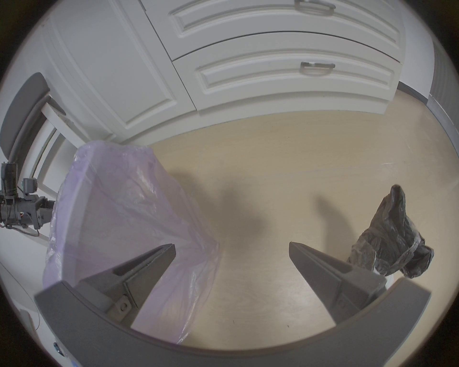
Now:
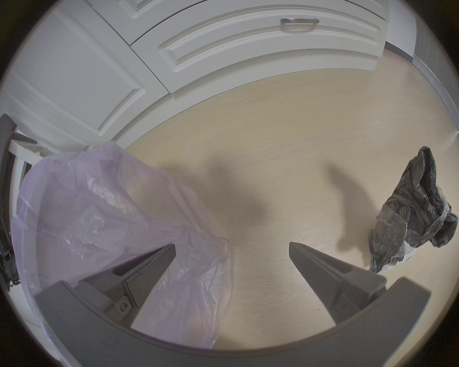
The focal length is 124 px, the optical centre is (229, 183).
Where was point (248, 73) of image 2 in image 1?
[266, 106]
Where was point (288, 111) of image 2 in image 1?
[293, 145]
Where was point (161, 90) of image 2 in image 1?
[190, 105]
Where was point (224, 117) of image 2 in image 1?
[237, 141]
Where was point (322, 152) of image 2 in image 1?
[314, 185]
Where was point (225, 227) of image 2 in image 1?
[218, 233]
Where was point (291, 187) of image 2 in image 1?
[281, 209]
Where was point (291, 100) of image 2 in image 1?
[297, 135]
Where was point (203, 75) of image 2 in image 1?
[227, 101]
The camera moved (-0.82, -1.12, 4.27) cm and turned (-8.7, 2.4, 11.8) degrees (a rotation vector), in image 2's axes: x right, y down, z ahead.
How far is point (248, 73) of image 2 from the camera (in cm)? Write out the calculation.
Same point in image 1: (266, 106)
Lens distortion: too large to triangulate
Depth ≈ 28.7 cm
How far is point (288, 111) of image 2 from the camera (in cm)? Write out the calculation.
Same point in image 1: (293, 145)
Lens distortion: too large to triangulate
Depth ≈ 25.1 cm
